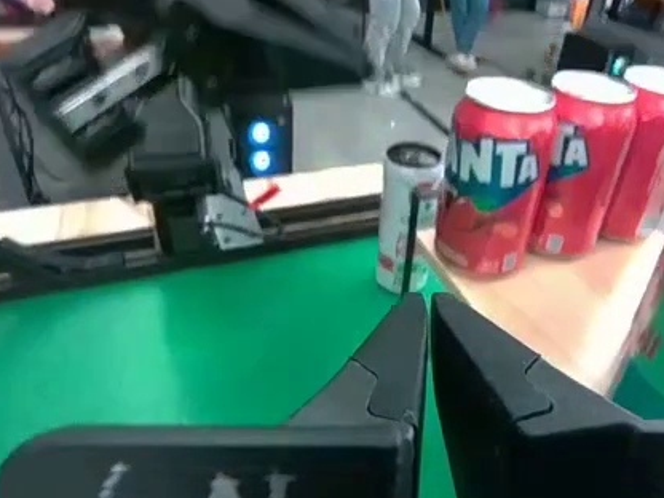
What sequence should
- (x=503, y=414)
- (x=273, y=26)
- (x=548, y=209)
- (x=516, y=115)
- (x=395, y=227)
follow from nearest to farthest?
(x=503, y=414), (x=273, y=26), (x=516, y=115), (x=548, y=209), (x=395, y=227)

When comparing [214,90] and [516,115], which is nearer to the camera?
[214,90]

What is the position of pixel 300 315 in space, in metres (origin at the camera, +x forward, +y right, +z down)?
(0.536, -0.030, 0.067)

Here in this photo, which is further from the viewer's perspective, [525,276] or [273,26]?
[525,276]

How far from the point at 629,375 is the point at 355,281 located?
0.38m

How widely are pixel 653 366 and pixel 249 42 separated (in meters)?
0.20

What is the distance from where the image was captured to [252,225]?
2.009 feet

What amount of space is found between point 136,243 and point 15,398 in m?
0.20

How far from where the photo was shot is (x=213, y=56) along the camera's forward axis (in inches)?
8.58

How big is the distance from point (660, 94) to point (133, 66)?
314 mm

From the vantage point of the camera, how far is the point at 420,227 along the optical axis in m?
0.50

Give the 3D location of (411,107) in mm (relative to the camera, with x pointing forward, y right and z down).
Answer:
(3130, 489, -869)

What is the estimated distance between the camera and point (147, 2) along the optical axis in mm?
217

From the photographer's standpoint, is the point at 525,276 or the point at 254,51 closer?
the point at 254,51

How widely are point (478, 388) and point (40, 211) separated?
0.73m

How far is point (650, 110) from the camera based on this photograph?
0.32 meters

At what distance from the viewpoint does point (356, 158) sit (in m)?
2.56

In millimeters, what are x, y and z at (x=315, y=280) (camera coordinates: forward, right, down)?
(581, -17, 34)

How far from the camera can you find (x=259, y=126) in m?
1.96

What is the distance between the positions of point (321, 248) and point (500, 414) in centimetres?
56.6

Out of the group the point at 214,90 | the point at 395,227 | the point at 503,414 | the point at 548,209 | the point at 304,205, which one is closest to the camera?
the point at 503,414

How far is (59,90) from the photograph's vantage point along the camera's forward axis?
0.672ft

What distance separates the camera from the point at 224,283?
57.7 centimetres
